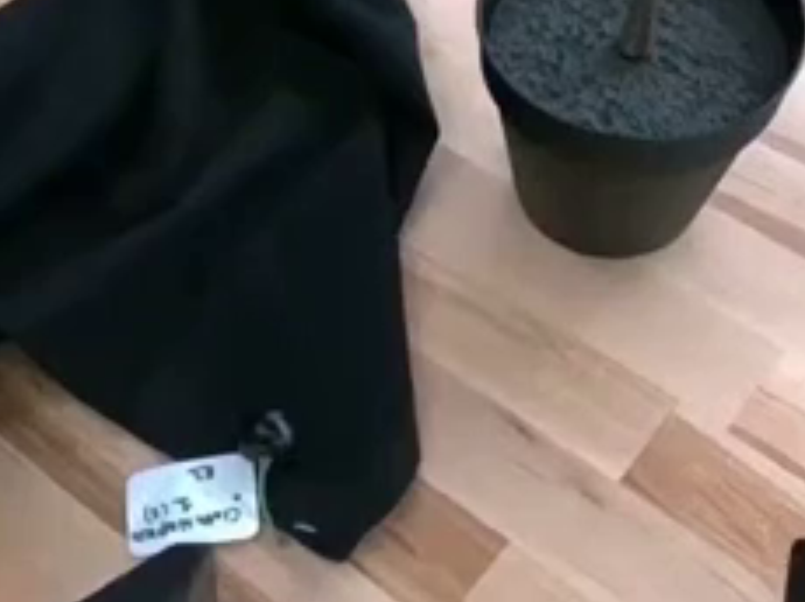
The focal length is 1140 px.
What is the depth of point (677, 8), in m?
0.438
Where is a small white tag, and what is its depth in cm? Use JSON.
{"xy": [194, 498], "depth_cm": 43.4}
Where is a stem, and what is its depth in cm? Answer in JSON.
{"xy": [638, 36], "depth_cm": 42.0}
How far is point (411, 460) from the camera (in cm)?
43.5
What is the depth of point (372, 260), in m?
0.469
